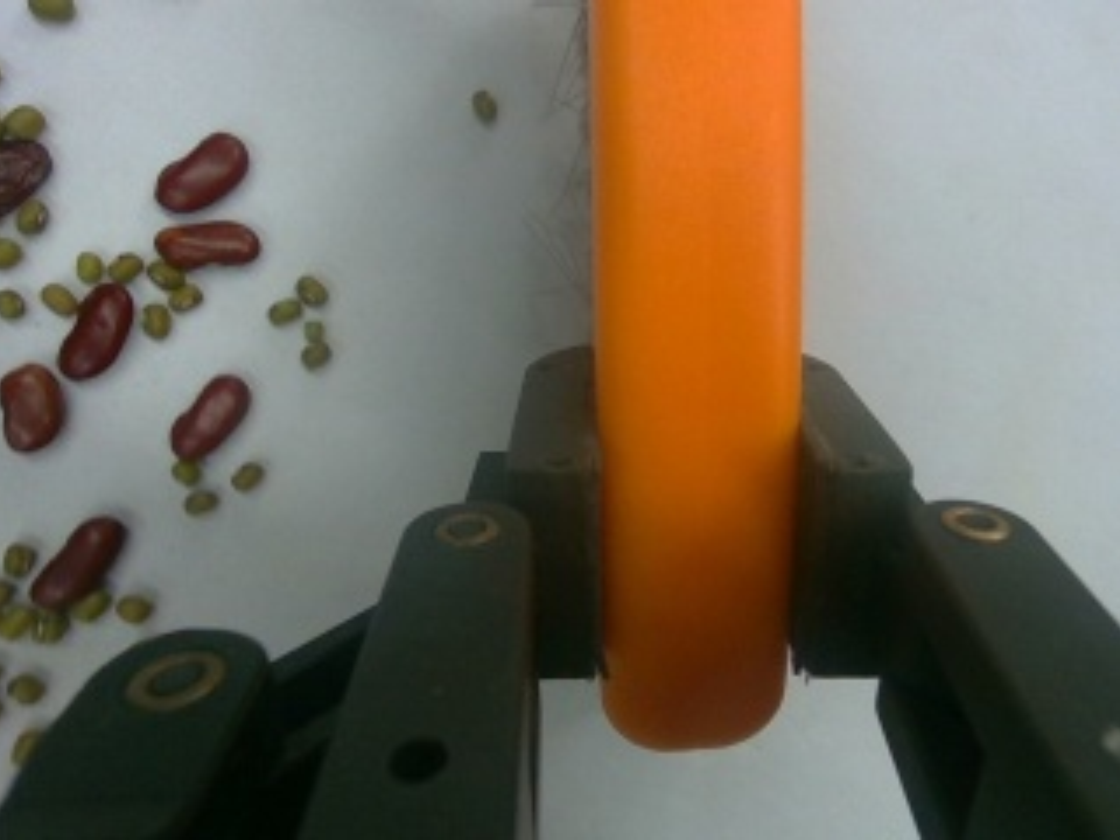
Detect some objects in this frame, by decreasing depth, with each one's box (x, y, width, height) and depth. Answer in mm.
red kidney bean: [154, 133, 94, 81], 127 mm
red kidney bean: [154, 220, 105, 50], 127 mm
red kidney bean: [172, 374, 80, 88], 126 mm
red kidney bean: [56, 284, 77, 98], 121 mm
red kidney bean: [28, 518, 102, 91], 119 mm

